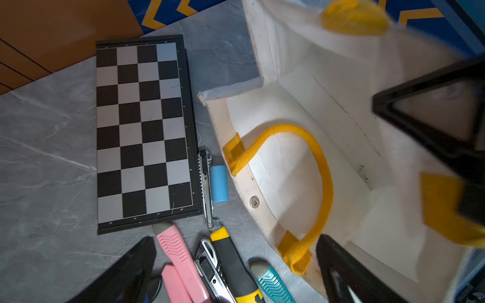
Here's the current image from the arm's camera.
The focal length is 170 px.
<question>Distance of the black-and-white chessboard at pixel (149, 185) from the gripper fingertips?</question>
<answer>about 8.9 inches</answer>
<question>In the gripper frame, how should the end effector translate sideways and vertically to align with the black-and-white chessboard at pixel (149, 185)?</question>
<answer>left: 5.6 inches, down: 3.3 inches</answer>
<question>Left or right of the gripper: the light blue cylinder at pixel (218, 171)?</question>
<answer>left</answer>
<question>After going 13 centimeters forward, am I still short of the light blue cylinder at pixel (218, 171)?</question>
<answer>yep</answer>
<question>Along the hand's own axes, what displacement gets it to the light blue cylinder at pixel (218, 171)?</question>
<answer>left: 1.4 inches, down: 3.1 inches, forward: 7.3 inches</answer>
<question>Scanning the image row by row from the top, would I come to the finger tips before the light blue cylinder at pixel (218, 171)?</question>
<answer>nope</answer>
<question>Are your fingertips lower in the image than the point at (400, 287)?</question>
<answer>nope</answer>
